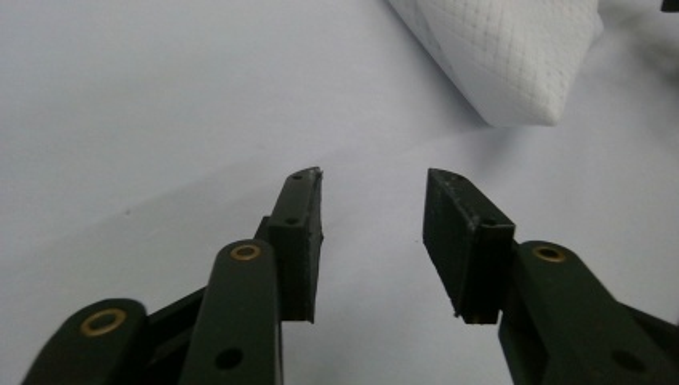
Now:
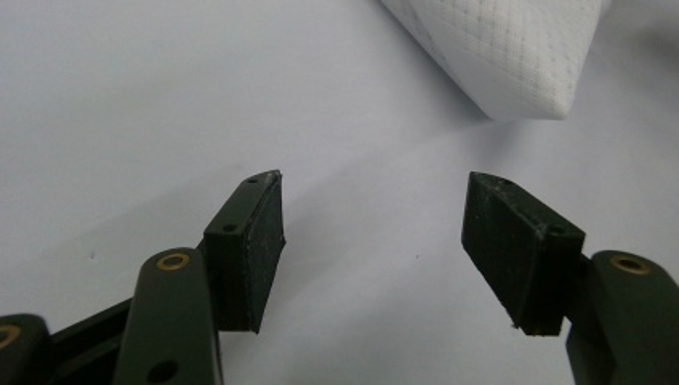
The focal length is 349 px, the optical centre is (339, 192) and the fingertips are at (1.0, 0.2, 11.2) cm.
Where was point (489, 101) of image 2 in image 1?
[489, 108]
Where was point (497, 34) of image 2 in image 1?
[500, 48]
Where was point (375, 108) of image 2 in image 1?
[383, 106]
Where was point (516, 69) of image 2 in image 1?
[515, 79]
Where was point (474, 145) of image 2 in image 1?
[474, 148]
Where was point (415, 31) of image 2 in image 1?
[426, 40]
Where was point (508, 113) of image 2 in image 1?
[506, 119]
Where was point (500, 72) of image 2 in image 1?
[501, 81]
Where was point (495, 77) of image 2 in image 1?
[497, 86]
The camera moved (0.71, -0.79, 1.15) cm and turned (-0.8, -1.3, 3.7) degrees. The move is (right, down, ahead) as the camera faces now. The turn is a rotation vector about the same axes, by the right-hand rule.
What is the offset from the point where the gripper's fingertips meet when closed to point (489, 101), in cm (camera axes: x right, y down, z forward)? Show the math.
In image 1: (489, 108)
Lens distortion: small
Without the rotation = (489, 108) rotated by (0.8, 1.3, -3.7) degrees = (493, 92)
Disparity in y = 92 − 101 = -9 px, too small to triangulate
Depth ≈ 16.9 cm
Right of the camera = (x − centre x) × depth / focal length = (489 − 339) × 16.9 / 349 = 7.3 cm
Down from the camera = (y − centre y) × depth / focal length = (101 − 192) × 16.9 / 349 = -4.4 cm
Offset = (right, down, depth) − fingertips = (7.3, -4.4, 16.9) − (1.0, 0.2, 11.2) = (6.3, -4.6, 5.7) cm
Between the fingers? no
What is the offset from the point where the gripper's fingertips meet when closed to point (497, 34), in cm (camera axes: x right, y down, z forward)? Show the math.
In image 1: (500, 48)
Lens distortion: small
Without the rotation = (500, 48) rotated by (0.8, 1.3, -3.7) degrees = (501, 30)
Disparity in x = 501 − 497 = 4 px, too small to triangulate
Depth ≈ 15.4 cm
Right of the camera = (x − centre x) × depth / focal length = (497 − 339) × 15.4 / 349 = 7.0 cm
Down from the camera = (y − centre y) × depth / focal length = (34 − 192) × 15.4 / 349 = -7.0 cm
Offset = (right, down, depth) − fingertips = (7.0, -7.0, 15.4) − (1.0, 0.2, 11.2) = (6.0, -7.2, 4.2) cm
Between the fingers? no
